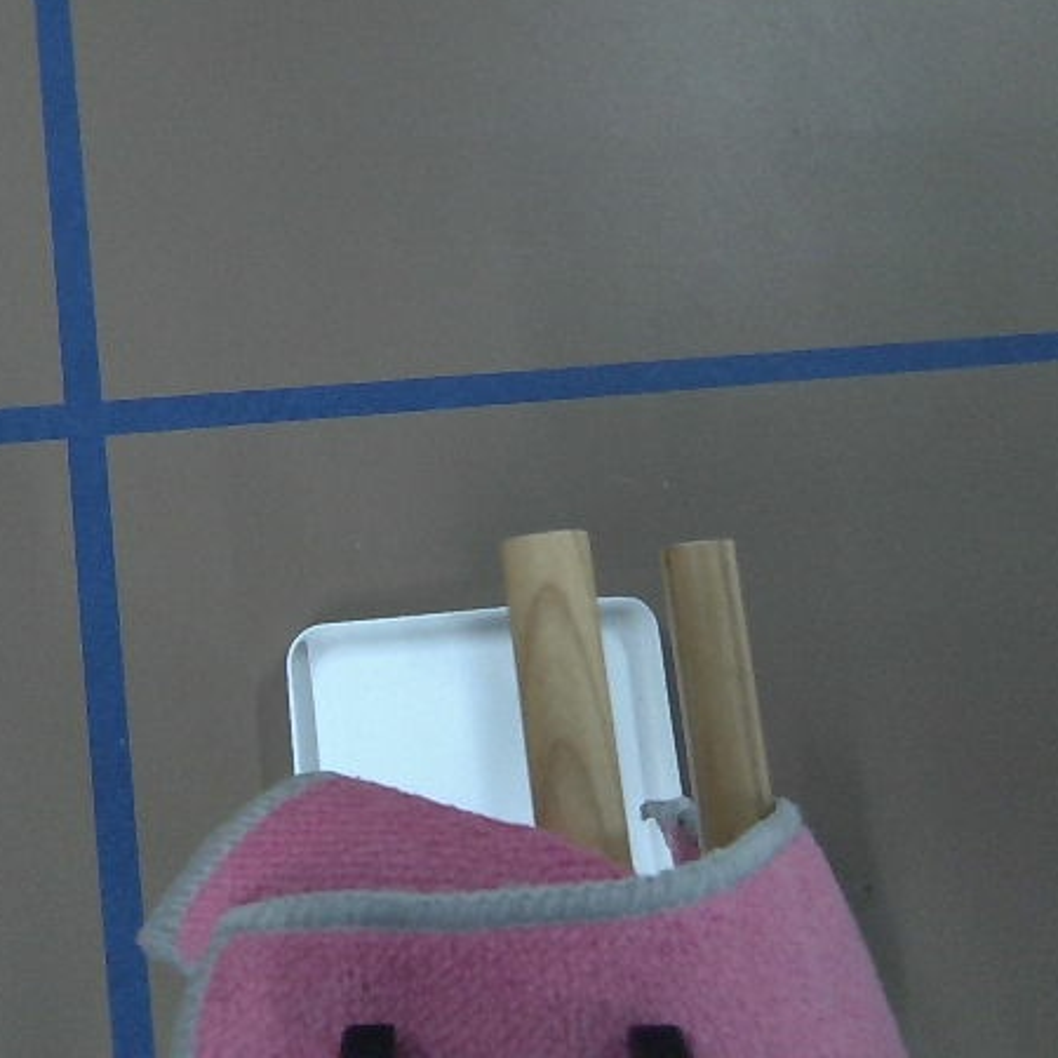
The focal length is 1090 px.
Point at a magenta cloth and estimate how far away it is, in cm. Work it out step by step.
Position in the image: (349, 904)
Edges: (153, 915), (849, 915)
Size in the image = 849 - 153 = 696 px
True size ≈ 11.3 cm
Distance = focal length × true size / size in the image = 1090 × 11.3 / 696 = 17.7 cm
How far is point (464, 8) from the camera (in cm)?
35.4
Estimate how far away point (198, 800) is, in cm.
28.8
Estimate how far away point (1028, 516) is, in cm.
35.4
